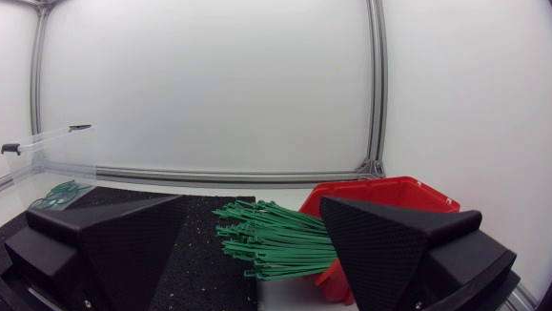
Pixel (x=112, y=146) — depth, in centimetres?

About 57.6 centimetres

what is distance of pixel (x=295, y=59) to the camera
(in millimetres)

About 573 millimetres

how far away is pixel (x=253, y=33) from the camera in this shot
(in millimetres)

About 542 millimetres

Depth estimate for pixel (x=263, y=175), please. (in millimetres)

About 615 millimetres

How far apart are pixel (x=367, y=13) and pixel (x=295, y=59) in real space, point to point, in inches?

About 12.2 inches

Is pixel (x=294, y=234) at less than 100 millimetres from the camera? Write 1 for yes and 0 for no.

0

